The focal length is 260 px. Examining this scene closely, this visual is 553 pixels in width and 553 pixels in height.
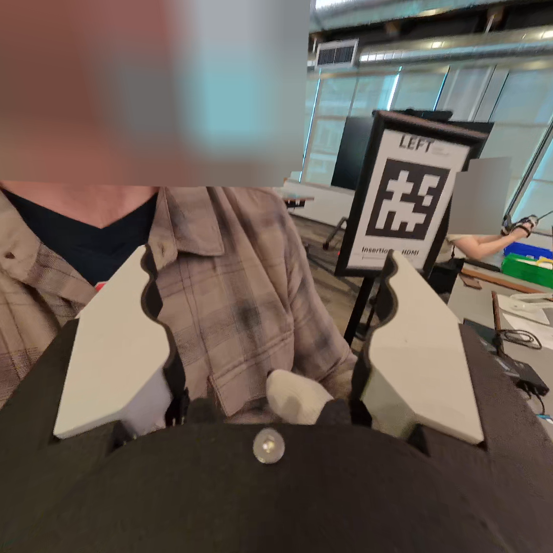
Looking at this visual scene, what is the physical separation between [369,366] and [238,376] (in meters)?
0.179

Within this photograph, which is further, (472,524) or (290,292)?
(290,292)

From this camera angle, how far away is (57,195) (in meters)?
0.159

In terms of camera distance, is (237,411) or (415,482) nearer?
(415,482)

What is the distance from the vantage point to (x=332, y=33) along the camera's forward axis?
4232 millimetres

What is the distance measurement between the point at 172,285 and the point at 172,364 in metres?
0.146

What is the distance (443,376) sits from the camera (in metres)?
0.070

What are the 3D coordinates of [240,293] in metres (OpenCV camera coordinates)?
(-0.035, 0.016, 0.244)

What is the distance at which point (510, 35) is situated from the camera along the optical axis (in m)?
3.002

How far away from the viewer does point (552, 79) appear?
11.361ft

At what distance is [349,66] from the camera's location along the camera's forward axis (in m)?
3.958

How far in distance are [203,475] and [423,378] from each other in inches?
2.19

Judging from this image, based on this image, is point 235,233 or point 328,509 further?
point 235,233

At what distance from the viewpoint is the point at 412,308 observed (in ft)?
0.297

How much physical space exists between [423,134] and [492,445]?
562mm

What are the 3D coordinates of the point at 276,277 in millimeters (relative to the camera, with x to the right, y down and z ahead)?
(-1, 1, 280)

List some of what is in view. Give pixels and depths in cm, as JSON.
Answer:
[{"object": "black-framed sign", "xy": [407, 199], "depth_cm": 53.0}, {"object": "plaid shirt", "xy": [233, 286], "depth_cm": 24.0}, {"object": "small black box", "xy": [524, 375], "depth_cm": 70.9}]

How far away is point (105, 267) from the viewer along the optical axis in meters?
0.181
